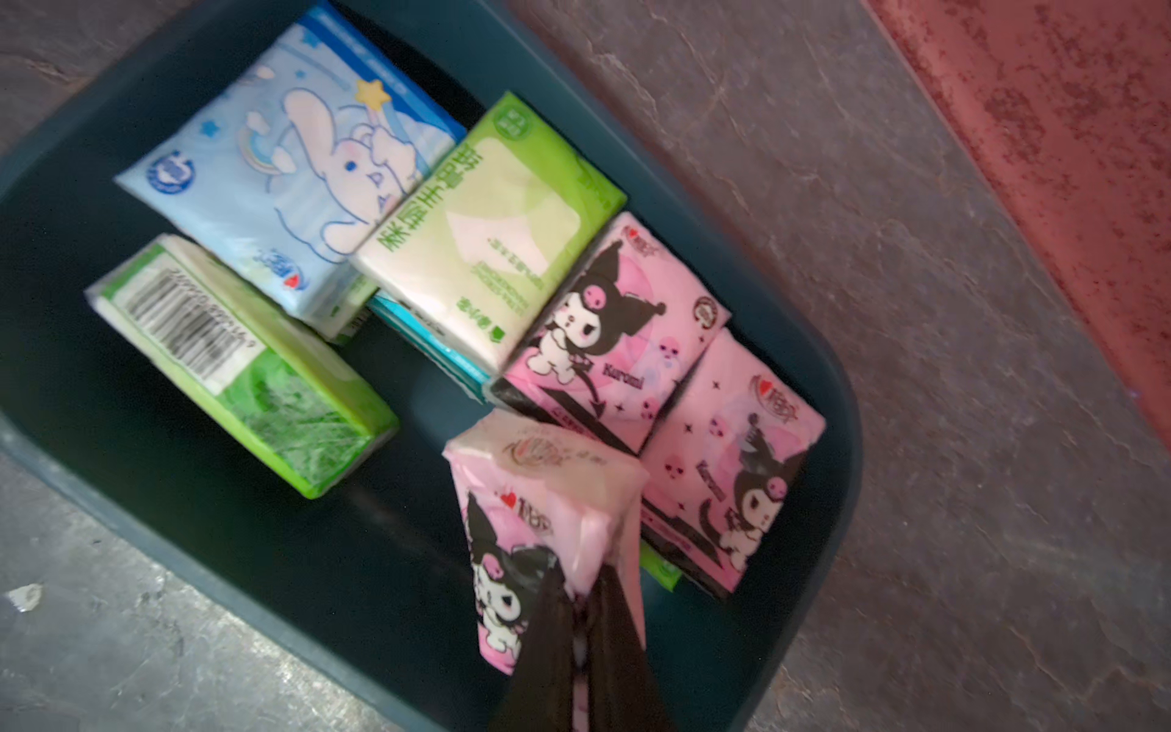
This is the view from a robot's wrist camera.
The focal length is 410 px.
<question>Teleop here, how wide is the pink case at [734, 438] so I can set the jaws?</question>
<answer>That'd be about 5.1cm.</answer>
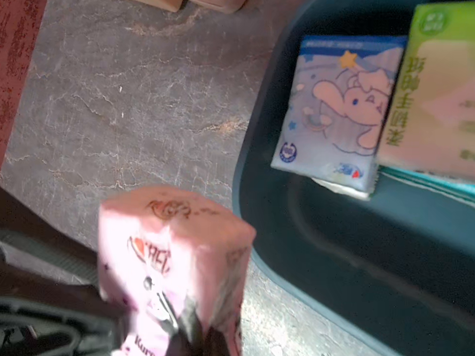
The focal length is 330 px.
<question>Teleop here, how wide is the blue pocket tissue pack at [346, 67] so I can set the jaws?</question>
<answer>That'd be about 4.8cm.</answer>
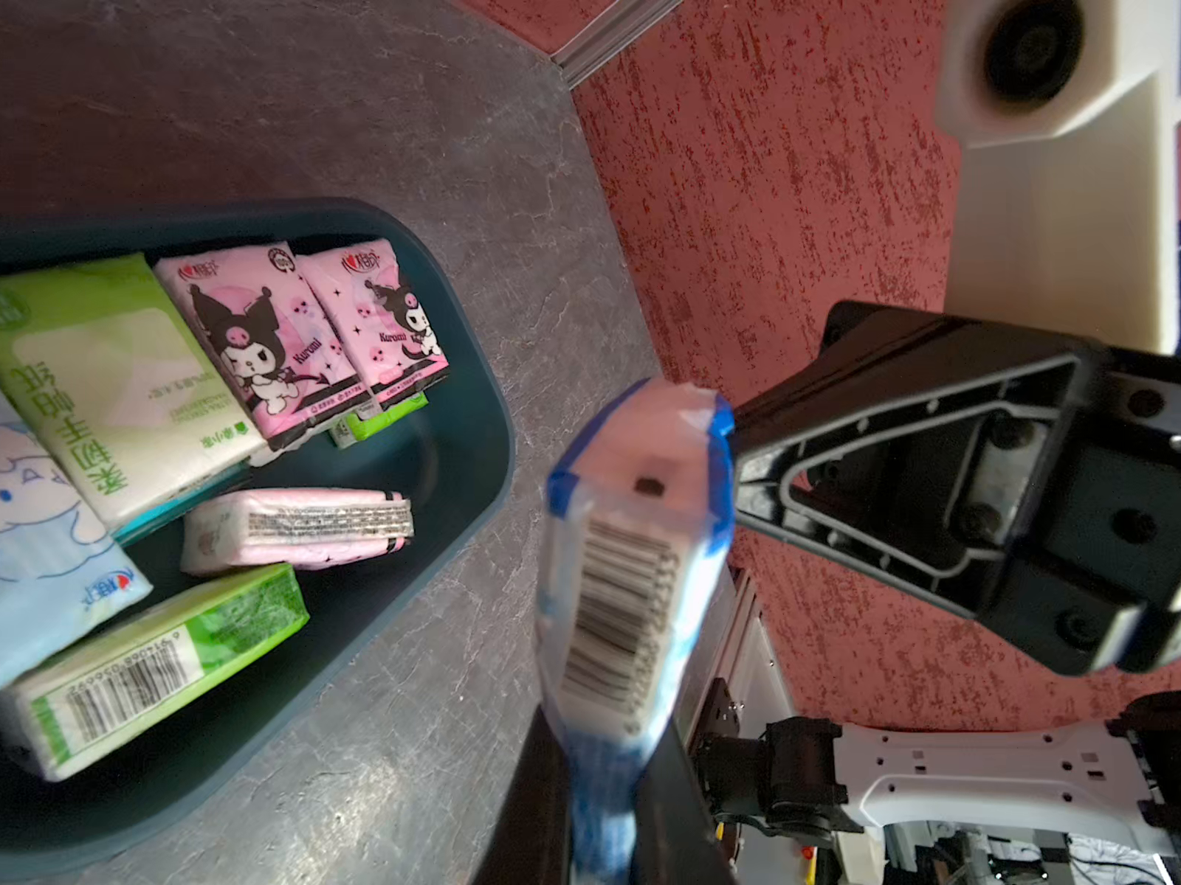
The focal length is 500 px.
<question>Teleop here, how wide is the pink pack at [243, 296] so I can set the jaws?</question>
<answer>That'd be about 4.7cm.</answer>
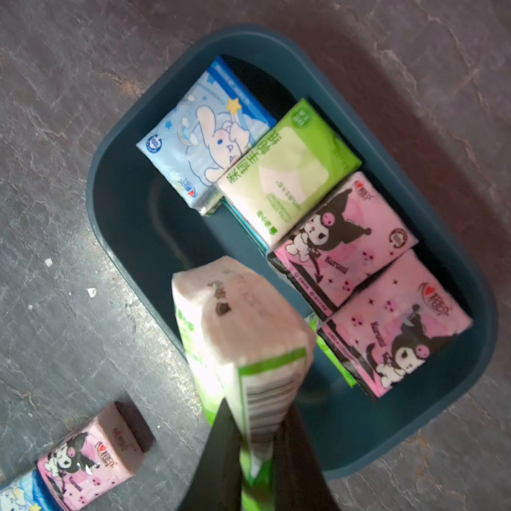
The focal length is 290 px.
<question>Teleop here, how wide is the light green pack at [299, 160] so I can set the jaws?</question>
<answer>That'd be about 5.0cm.</answer>
